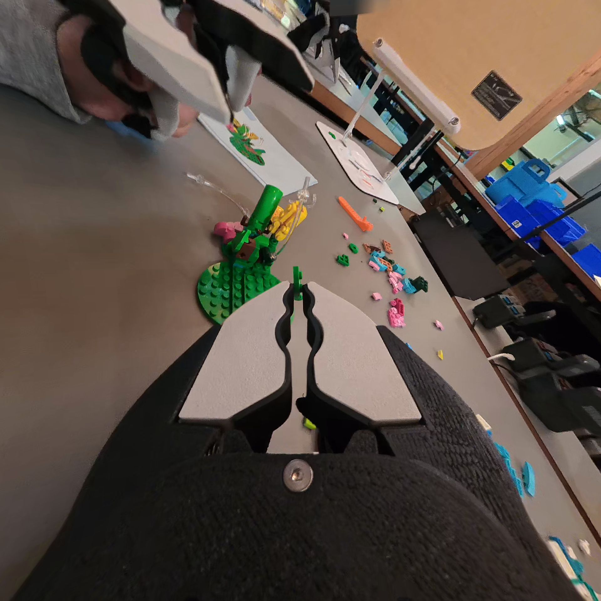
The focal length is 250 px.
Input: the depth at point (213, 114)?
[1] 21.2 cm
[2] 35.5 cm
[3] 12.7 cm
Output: [3]
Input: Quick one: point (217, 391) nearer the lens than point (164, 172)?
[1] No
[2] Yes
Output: [2]
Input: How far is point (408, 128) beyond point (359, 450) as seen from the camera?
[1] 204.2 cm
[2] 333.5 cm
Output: [1]
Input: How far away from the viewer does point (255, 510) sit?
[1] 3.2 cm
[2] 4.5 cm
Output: [2]
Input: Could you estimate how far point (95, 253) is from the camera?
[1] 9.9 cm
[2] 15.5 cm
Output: [2]
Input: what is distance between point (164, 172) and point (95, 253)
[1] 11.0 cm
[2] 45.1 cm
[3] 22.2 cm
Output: [1]
